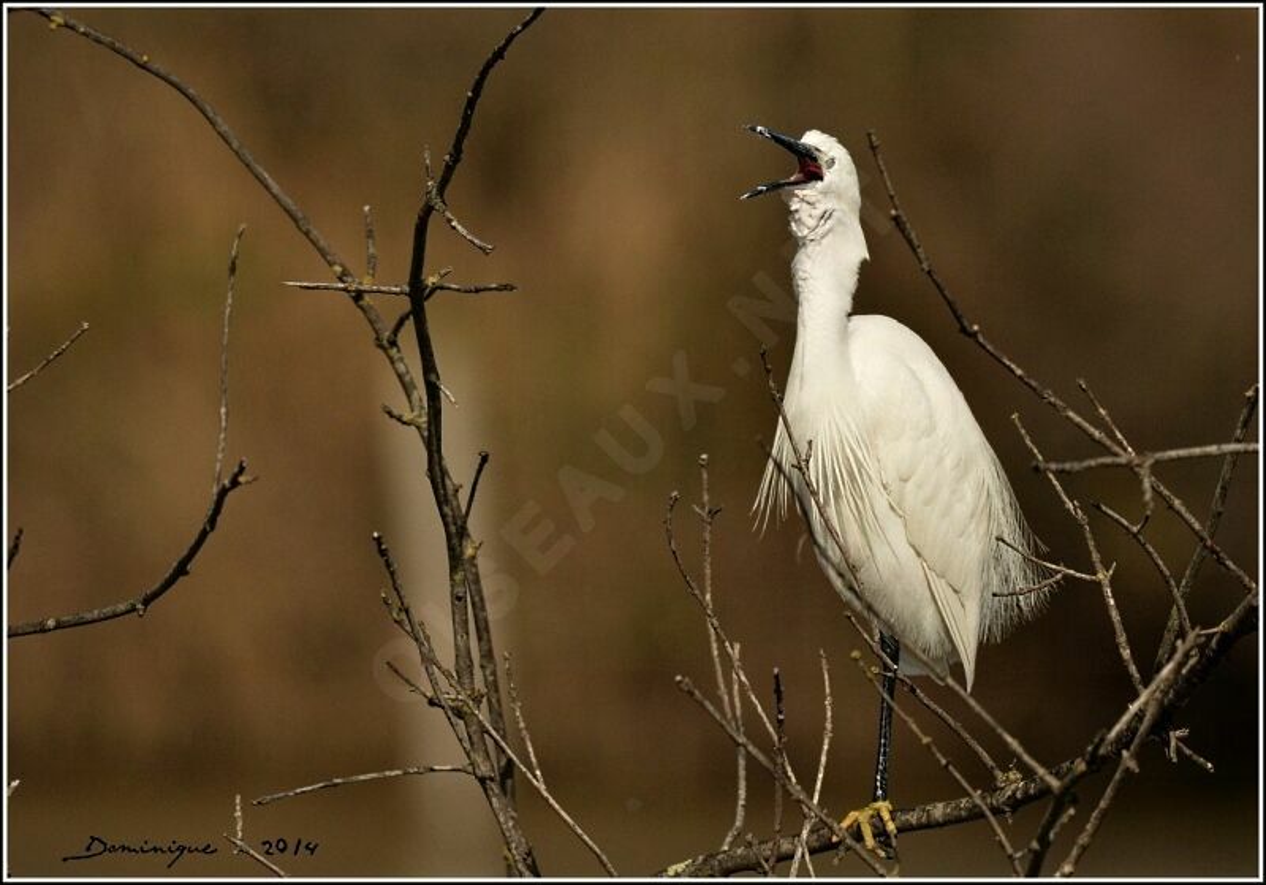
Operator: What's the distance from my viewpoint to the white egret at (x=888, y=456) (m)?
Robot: I'd estimate 1.679 metres.
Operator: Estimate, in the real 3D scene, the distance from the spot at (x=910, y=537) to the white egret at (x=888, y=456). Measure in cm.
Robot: 7.0 centimetres or so.
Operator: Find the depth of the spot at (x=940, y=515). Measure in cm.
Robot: Close to 170.9 centimetres.
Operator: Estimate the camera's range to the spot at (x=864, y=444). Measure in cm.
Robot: It's 166.5 centimetres away.
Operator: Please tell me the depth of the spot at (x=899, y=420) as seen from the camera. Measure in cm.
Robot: Estimated at 166.8 centimetres.
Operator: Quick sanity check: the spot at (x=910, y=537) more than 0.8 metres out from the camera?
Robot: yes
